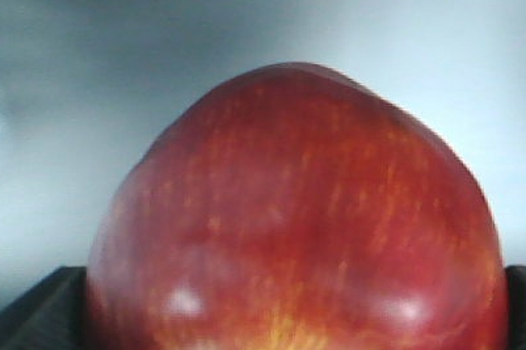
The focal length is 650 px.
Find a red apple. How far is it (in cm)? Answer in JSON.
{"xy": [298, 287], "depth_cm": 8.8}
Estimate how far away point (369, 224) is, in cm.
9.2
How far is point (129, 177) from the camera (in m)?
0.109
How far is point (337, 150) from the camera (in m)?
0.097
